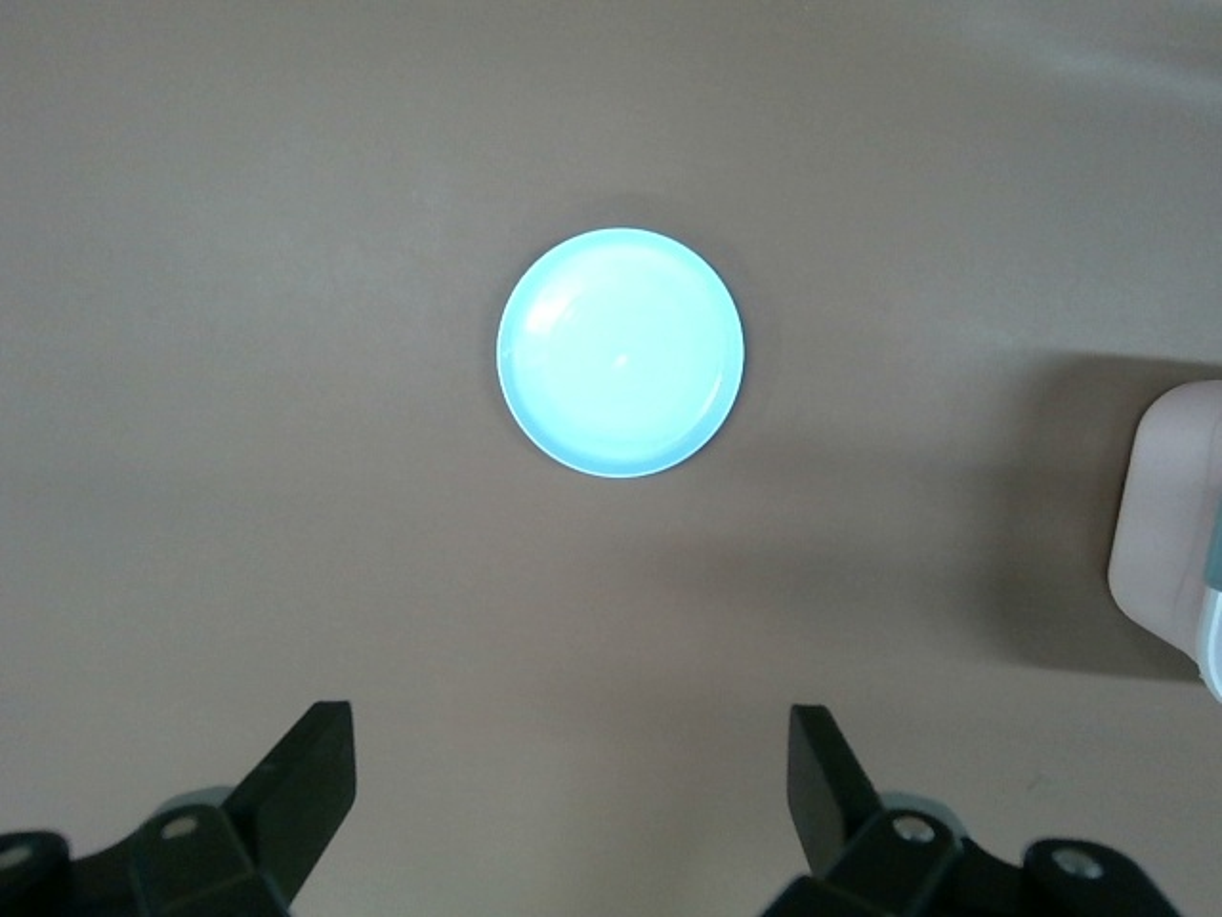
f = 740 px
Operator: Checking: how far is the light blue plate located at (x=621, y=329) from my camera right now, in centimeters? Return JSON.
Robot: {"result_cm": 57}
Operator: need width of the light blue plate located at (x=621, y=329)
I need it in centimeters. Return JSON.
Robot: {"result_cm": 19}
